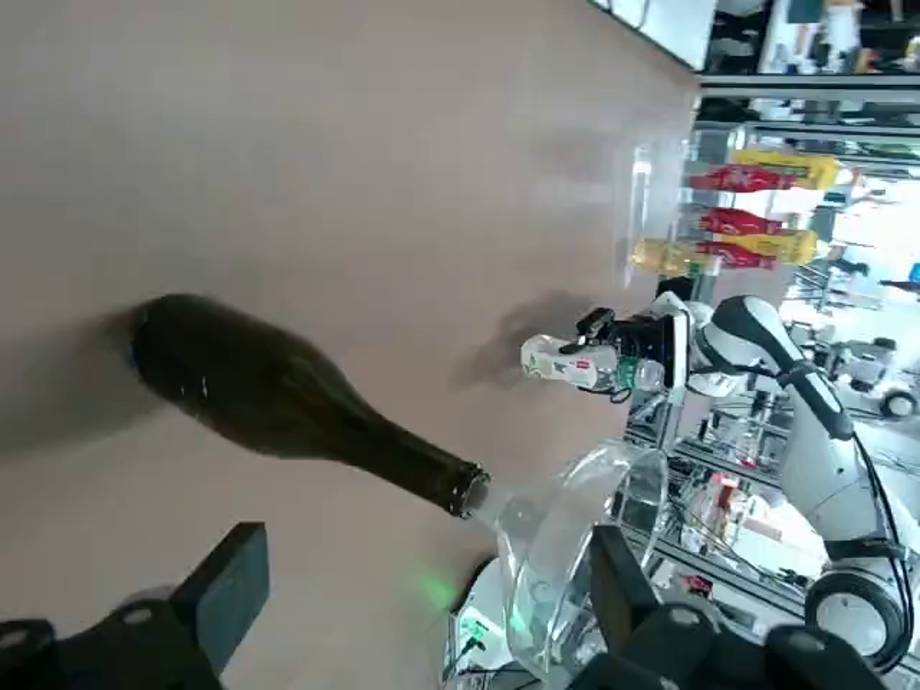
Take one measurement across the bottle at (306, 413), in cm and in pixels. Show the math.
True size ≈ 6.6 cm
Endpoints: (288, 456), (329, 361)
Size in pixels = sqrt((329 - 288)^2 + (456 - 361)^2) = 103 px
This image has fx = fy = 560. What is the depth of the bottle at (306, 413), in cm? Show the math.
Distance = focal length * true size / size in pixels = 560 * 6.6 / 103 = 35.9 cm
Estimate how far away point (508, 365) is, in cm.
90.9
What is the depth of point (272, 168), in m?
0.476
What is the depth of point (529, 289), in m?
0.900
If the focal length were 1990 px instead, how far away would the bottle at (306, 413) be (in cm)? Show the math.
Distance = focal length * true size / size in pixels = 1990 * 6.6 / 103 = 127.5 cm
